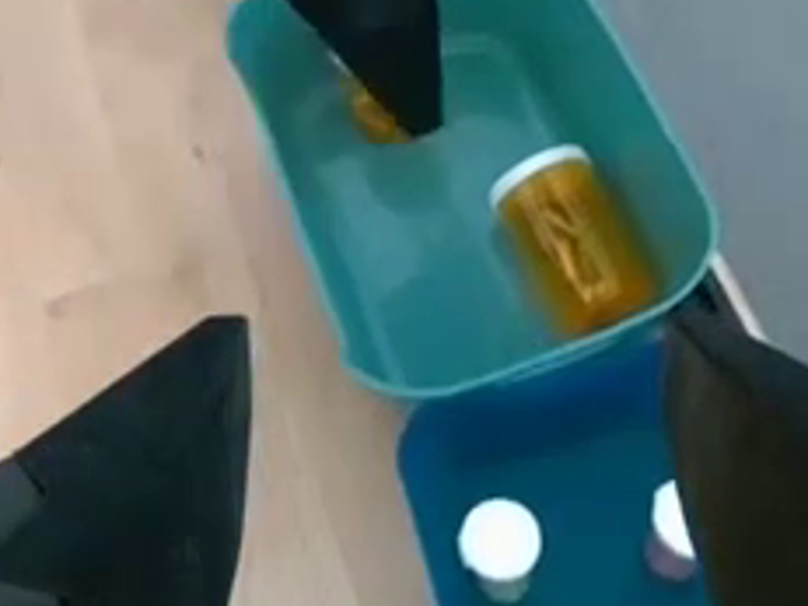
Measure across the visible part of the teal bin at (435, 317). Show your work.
Physical span ~ 15.9 cm
Edge pixels: (298, 221), (641, 82)
Apparent span = sqrt((641 - 298)**2 + (221 - 82)**2) = 370 px
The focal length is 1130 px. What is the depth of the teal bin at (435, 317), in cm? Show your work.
Distance = focal length * physical span / apparent span = 1130 * 15.9 / 370 = 48.6 cm
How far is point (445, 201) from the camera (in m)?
0.506
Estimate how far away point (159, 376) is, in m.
0.090
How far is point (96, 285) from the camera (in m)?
0.512
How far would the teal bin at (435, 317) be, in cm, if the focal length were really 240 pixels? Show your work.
Distance = focal length * physical span / apparent span = 240 * 15.9 / 370 = 10.3 cm
